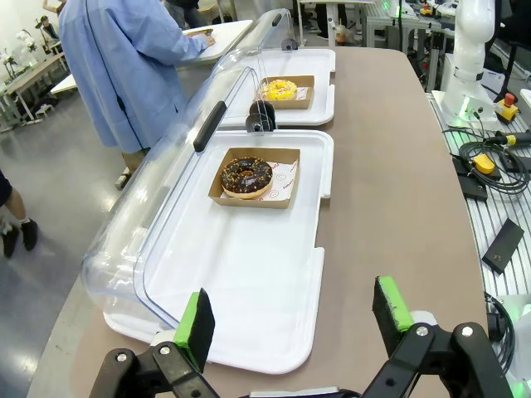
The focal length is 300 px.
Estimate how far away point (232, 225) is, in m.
0.490
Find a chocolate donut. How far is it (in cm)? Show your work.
Pixel: (247, 176)
Opposite edges: (221, 178), (271, 178)
Size in pixels = 271 − 221 = 50 px
True size ≈ 9.0 cm
Depth = focal length × true size ÷ size in pixels = 300 × 9.0 ÷ 50 = 54.0 cm
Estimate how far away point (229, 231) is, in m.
0.484
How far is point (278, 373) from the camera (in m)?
0.308
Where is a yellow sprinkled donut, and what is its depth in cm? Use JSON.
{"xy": [279, 90], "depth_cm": 71.5}
